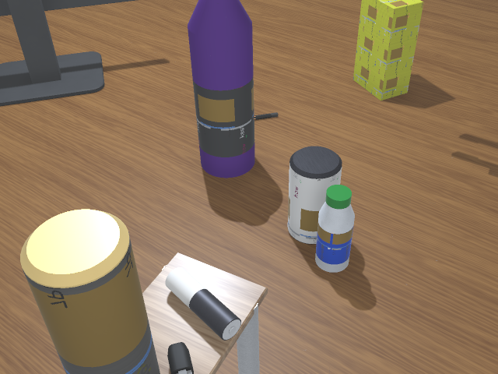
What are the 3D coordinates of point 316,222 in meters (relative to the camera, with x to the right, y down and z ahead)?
(0.088, 0.046, 0.722)

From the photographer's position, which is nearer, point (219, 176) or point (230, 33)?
point (230, 33)

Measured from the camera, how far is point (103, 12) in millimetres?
1389

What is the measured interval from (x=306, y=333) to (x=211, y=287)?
0.259 metres

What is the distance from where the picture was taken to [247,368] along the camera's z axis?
45.2cm

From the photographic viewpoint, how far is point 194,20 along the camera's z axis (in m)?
0.732

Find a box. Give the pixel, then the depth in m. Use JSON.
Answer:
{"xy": [387, 45], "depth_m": 0.968}

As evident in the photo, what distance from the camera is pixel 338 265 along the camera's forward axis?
27.80 inches

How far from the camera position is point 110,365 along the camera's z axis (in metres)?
0.300

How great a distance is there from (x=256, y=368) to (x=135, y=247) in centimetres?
34.8

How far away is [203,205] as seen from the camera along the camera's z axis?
0.820 m

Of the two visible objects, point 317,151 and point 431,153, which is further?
point 431,153

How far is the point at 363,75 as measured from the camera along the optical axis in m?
1.060

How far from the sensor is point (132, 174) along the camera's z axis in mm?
880

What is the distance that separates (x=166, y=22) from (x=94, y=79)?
31.2 centimetres

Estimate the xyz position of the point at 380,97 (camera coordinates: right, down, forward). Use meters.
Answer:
(0.244, -0.166, 1.033)

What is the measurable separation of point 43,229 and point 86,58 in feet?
3.185

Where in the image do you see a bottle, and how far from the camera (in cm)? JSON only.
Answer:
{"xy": [334, 230], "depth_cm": 66.6}

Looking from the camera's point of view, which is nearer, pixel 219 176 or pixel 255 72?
pixel 219 176
